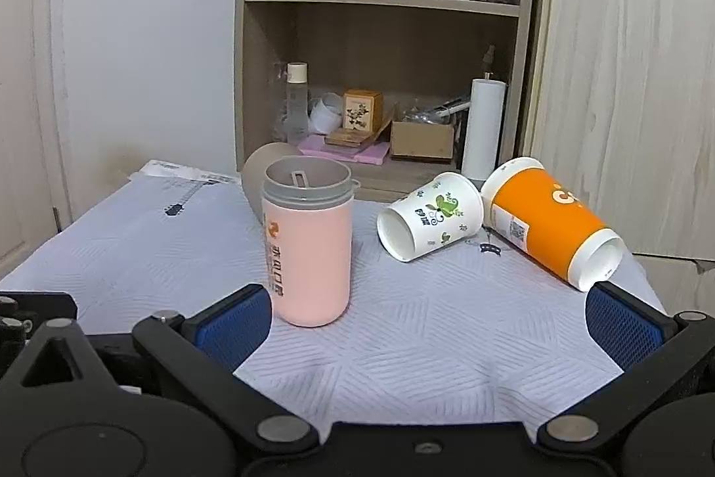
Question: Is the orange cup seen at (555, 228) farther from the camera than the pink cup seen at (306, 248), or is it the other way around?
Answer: The farther one is the orange cup.

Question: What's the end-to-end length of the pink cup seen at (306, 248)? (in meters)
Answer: It comes to about 0.119 m.

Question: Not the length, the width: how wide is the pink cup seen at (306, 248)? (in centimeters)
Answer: Approximately 5.6 cm.

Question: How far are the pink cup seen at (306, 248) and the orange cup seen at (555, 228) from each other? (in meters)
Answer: roughly 0.223 m

